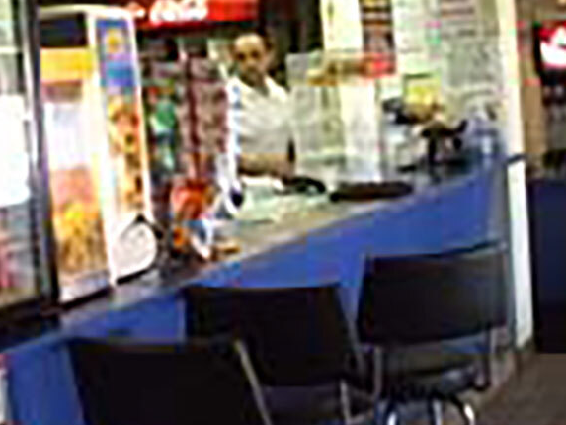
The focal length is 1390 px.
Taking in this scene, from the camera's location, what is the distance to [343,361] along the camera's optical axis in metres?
3.26

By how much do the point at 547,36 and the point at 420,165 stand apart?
9.38 ft

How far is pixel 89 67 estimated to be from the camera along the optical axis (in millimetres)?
3459

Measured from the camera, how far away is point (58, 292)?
3.09 meters

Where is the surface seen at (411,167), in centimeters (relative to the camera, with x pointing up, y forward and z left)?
(21, 644, -59)

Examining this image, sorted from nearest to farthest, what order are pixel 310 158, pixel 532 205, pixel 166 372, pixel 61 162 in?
pixel 166 372, pixel 61 162, pixel 310 158, pixel 532 205

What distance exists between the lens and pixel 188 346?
2659mm

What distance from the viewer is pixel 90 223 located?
3.36 meters

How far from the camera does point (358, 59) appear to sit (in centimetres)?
569

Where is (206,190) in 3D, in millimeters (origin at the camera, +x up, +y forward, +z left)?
(62, 3895, 213)

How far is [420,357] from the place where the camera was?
4.02 meters

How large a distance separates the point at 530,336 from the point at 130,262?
4.26 m

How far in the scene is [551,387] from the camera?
6502 millimetres

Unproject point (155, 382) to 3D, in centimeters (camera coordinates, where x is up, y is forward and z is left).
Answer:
(-33, 271, 25)

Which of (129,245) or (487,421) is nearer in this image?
(129,245)

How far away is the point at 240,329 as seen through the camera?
10.9 ft

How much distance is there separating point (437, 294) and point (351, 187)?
6.18 feet

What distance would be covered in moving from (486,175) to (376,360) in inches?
121

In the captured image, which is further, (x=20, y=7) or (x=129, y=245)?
(x=129, y=245)

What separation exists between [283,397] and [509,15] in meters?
4.07

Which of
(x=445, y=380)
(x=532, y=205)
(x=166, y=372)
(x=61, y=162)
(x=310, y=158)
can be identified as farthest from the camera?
(x=532, y=205)

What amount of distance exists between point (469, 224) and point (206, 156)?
2.47 metres

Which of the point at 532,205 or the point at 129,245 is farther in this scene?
the point at 532,205
